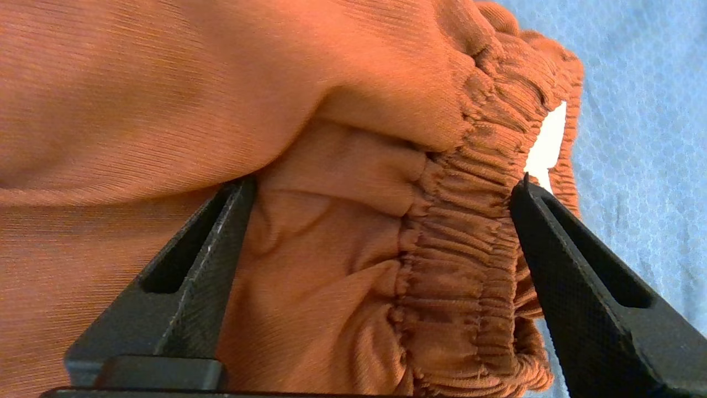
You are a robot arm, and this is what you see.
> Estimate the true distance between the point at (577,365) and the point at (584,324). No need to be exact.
1 centimeter.
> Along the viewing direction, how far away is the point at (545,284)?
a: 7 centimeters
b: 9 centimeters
b
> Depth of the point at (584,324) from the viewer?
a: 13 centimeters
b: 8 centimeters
b
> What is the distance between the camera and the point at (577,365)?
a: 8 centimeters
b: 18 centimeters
a
